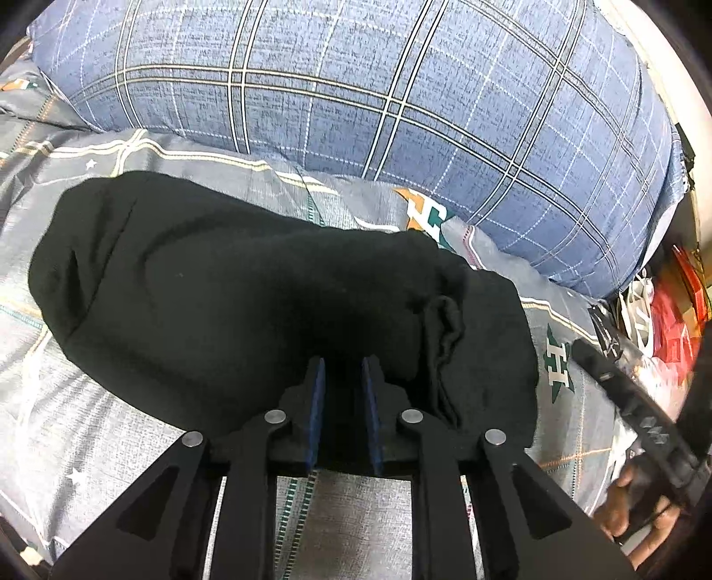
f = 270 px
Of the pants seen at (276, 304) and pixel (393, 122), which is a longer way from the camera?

pixel (393, 122)

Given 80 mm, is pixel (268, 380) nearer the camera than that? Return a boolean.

false

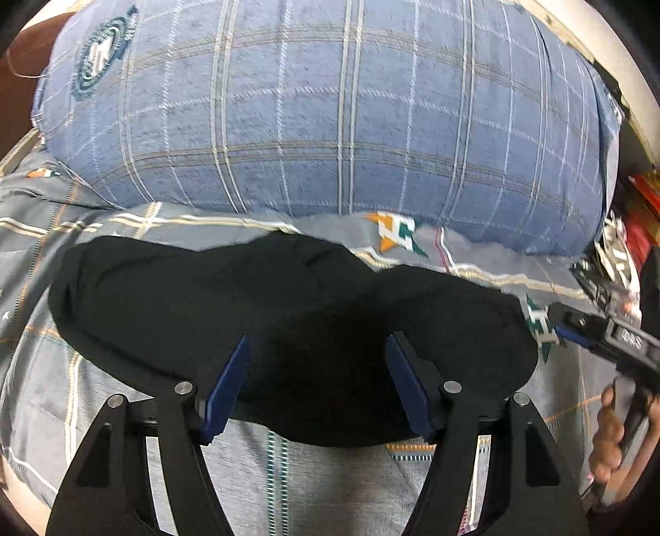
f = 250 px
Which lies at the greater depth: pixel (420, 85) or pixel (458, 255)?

pixel (458, 255)

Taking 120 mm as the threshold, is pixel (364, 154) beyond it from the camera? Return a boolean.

true

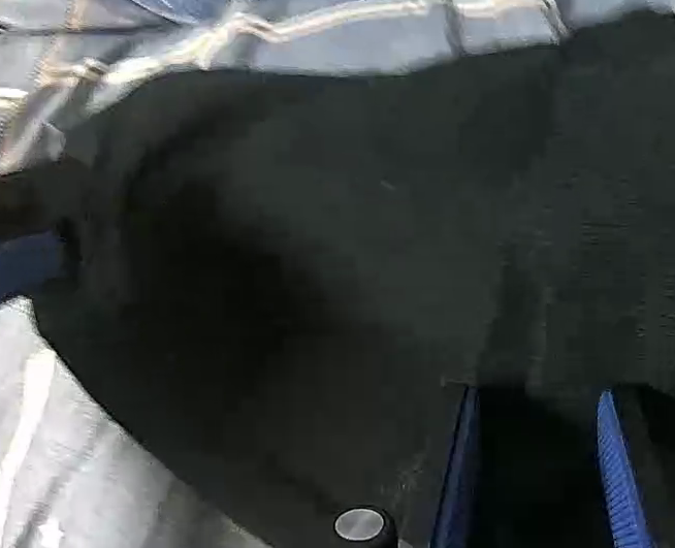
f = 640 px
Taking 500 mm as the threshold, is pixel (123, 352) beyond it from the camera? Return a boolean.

false

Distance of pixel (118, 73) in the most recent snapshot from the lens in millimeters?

approx. 474 mm

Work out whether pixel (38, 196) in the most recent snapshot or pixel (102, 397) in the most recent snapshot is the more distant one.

pixel (102, 397) in the most recent snapshot

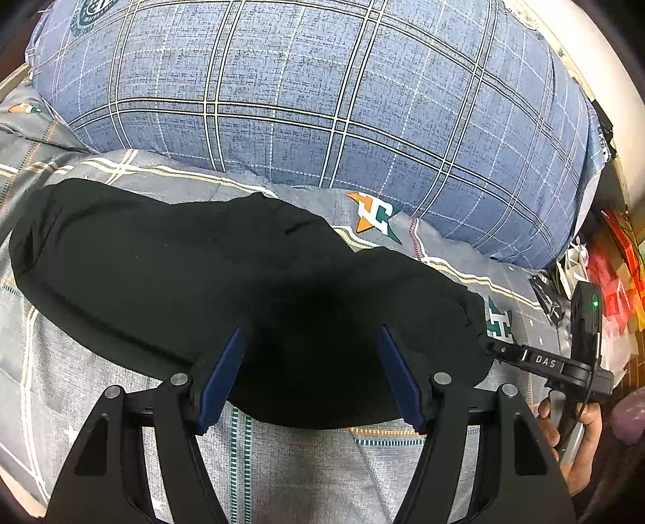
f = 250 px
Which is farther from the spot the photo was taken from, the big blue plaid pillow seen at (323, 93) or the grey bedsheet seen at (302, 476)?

the big blue plaid pillow

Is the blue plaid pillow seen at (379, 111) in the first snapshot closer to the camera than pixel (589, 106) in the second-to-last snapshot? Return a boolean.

false

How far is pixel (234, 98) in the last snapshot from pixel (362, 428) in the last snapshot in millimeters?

approx. 352 mm

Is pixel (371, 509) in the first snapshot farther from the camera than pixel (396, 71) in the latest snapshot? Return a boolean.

false

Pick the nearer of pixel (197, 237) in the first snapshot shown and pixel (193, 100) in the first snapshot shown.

pixel (197, 237) in the first snapshot shown

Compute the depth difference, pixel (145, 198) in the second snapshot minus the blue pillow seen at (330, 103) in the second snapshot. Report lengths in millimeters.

approx. 70 mm

